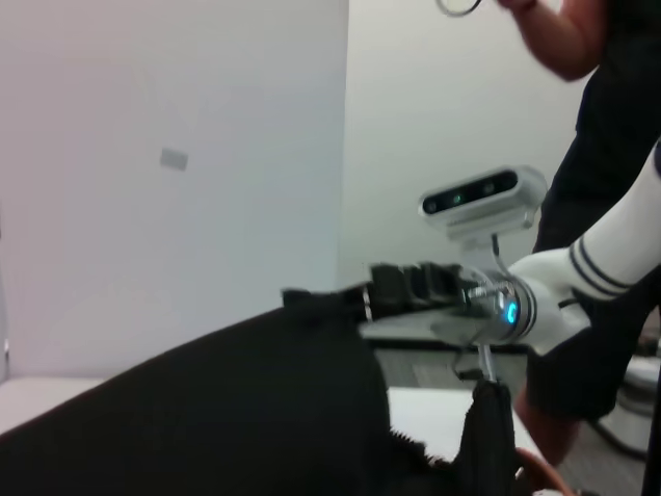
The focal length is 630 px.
### Report the depth value at the person located at x=612, y=123. Report lengths in inches.
roughly 42.0 inches

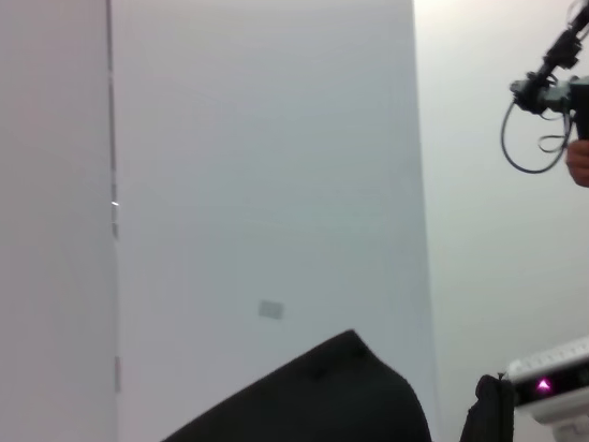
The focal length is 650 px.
### Report the depth value at the spot at x=222, y=268. Report lengths in inches.
roughly 32.8 inches

